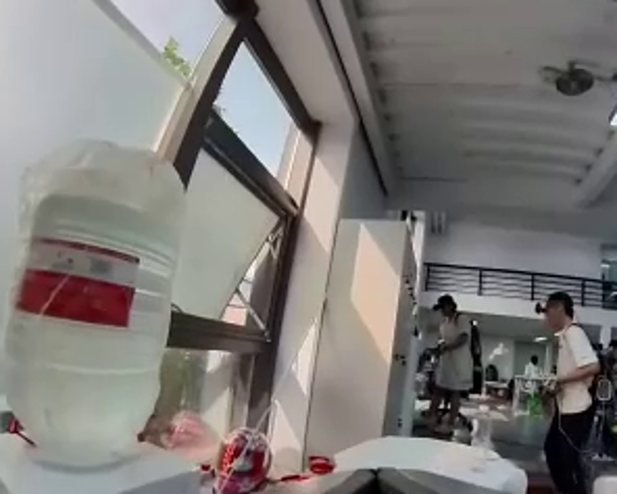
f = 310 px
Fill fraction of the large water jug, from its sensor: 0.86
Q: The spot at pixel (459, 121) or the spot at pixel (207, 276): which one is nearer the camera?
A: the spot at pixel (207, 276)
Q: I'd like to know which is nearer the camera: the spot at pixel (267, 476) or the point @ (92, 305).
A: the point @ (92, 305)
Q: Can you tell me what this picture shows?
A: A bright indoor space with a large clear water jug beside tilted windows, a tall pale cabinet, and people standing in the background near a railed upper level.
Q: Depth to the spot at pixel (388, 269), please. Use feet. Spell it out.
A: five feet
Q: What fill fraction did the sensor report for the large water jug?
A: 0.86
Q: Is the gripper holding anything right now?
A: I can't see the gripper clearly holding anything in this view.
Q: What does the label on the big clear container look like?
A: It has a red band along the bottom and a paler strip above it.
